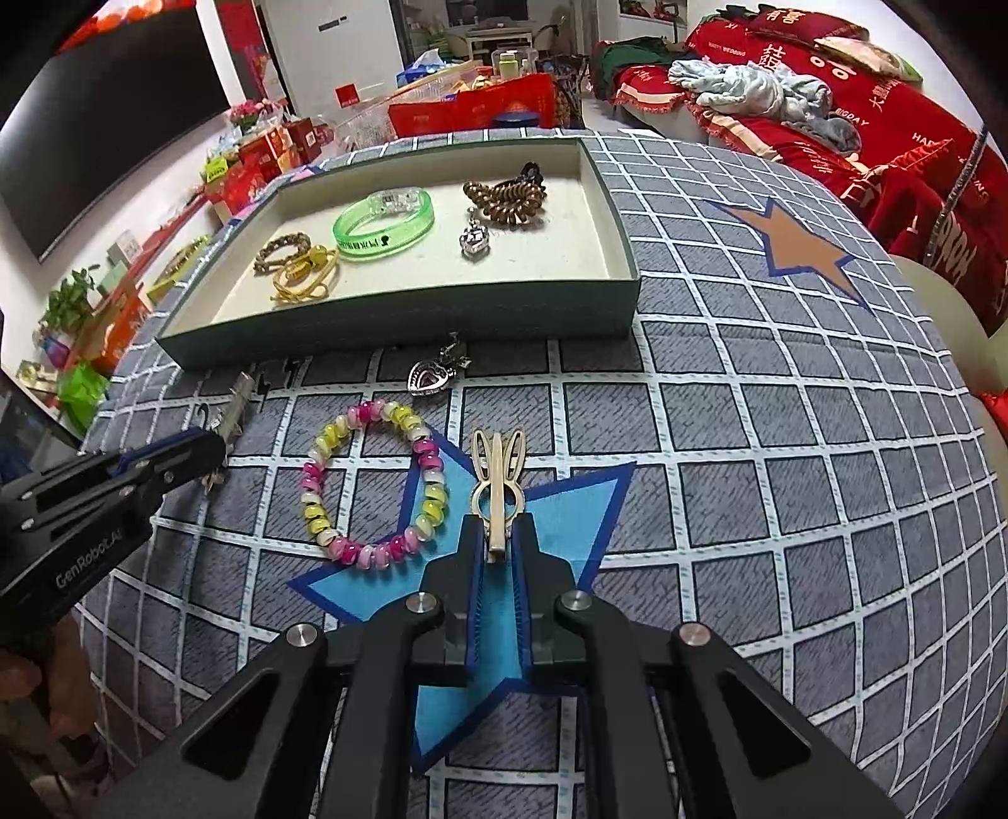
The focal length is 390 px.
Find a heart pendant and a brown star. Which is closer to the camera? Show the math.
Heart pendant: pixel (428, 377), depth ~ 17.1 cm
Brown star: pixel (792, 248), depth ~ 21.2 cm
Compare the depths: 17.1 < 21.2
Closer to the camera: heart pendant
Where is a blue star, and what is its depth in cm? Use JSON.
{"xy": [575, 513], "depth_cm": 13.7}
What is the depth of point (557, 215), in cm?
23.5
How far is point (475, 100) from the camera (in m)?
0.540
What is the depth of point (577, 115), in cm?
70.3
